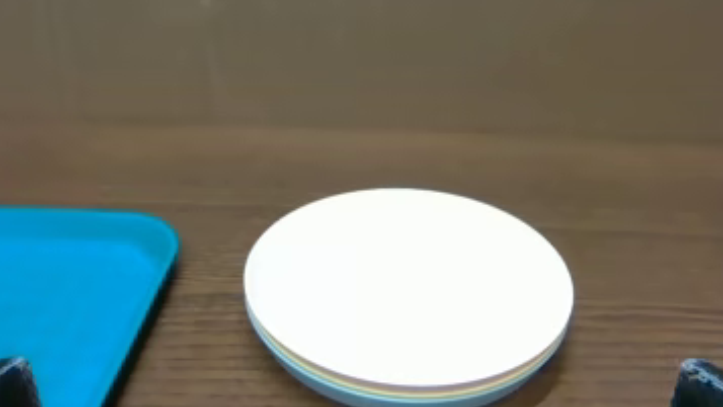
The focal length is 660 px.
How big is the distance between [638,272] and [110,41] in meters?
0.493

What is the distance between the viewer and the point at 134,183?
52.8 centimetres

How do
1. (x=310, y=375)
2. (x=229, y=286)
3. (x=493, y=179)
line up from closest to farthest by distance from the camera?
(x=310, y=375), (x=229, y=286), (x=493, y=179)

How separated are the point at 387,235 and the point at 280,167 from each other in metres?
0.157

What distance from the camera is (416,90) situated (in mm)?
612

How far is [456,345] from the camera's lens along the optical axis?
35.9 centimetres

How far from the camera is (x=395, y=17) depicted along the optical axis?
1.903ft

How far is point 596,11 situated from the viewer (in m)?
0.567

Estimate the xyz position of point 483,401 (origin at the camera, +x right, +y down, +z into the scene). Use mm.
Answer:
(58, 94, 323)

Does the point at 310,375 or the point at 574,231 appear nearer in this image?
the point at 310,375

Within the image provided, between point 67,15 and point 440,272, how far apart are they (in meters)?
0.431

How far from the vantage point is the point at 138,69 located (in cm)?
61.8

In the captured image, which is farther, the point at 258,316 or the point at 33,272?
the point at 33,272

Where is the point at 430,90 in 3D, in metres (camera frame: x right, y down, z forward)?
(0.064, -0.107, 0.611)

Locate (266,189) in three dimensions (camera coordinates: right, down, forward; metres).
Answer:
(-0.075, -0.012, 0.522)

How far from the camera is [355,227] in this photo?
1.444 feet

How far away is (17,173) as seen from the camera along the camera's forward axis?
0.539 metres

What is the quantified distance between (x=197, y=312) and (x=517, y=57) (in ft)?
1.206

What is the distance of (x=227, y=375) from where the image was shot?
0.349m

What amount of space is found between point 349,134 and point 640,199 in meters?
0.257

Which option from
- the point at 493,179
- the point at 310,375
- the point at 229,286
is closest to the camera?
the point at 310,375

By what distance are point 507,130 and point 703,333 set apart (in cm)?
28.6

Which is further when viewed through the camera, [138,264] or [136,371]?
[138,264]
